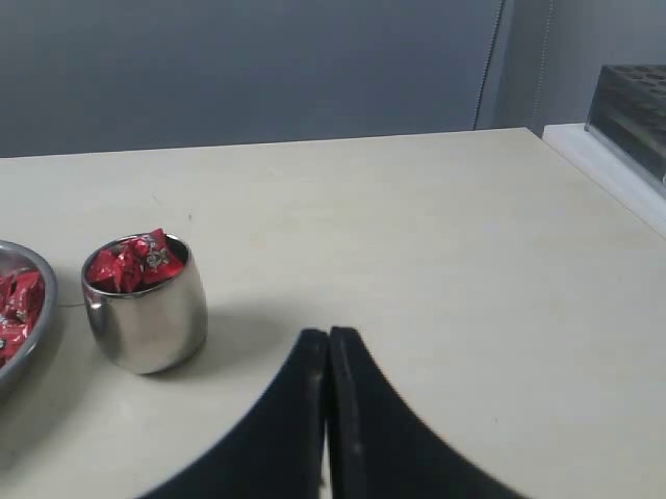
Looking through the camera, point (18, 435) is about 12.4 in away.
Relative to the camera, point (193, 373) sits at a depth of 13.9 in.
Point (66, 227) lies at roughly 20.0 in from the camera.
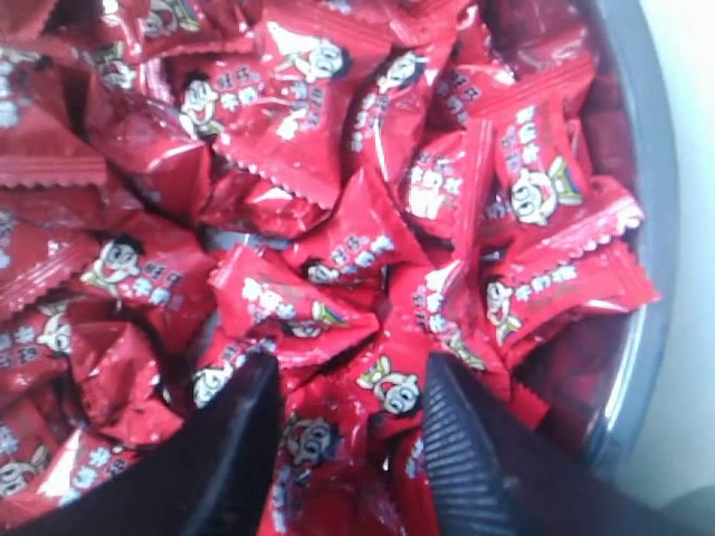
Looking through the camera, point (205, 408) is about 3.6 in away.
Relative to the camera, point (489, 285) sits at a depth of 5.1 in.
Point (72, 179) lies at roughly 4.3 in from the camera.
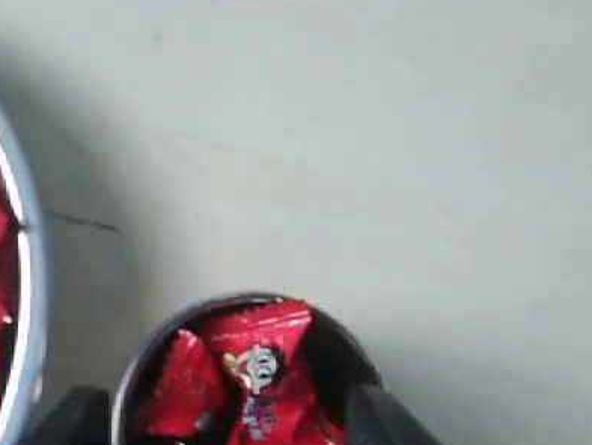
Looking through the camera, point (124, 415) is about 6.7 in away.
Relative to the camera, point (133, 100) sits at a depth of 10.5 in.
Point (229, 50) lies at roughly 10.9 in from the camera.
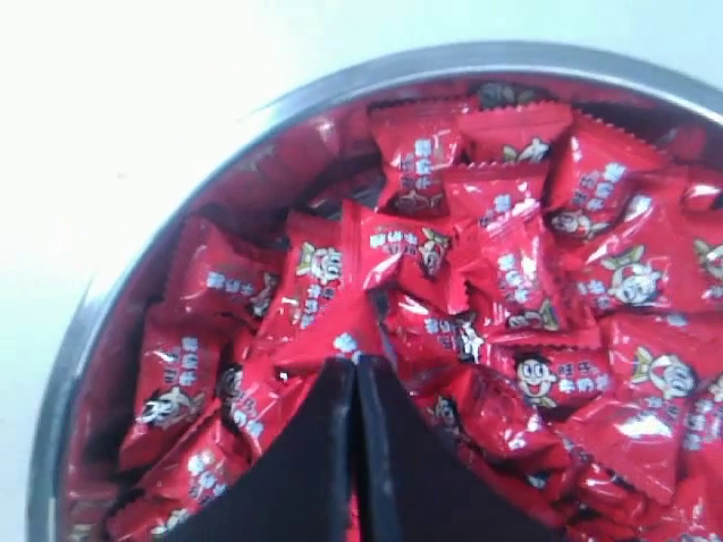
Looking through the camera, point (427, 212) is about 6.5 in away.
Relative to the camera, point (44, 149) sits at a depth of 7.4 in.
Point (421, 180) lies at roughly 6.2 in from the camera.
